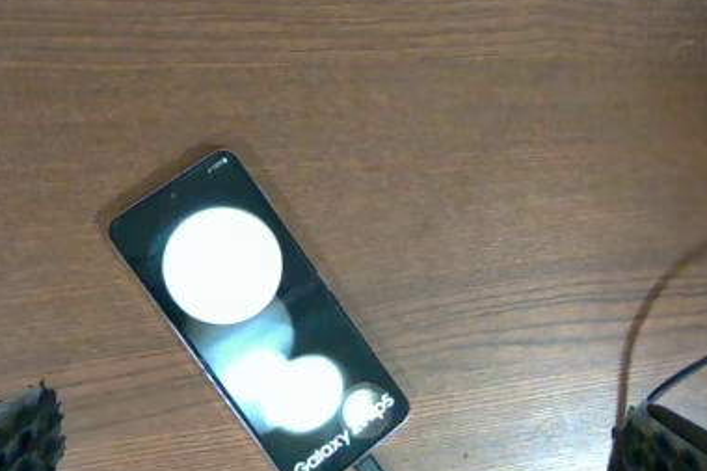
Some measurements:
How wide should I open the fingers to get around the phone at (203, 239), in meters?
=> I'd put it at 0.070 m.
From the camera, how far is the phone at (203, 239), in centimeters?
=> About 28.9 cm from the camera.
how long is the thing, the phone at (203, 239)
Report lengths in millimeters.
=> Looks like 164 mm.
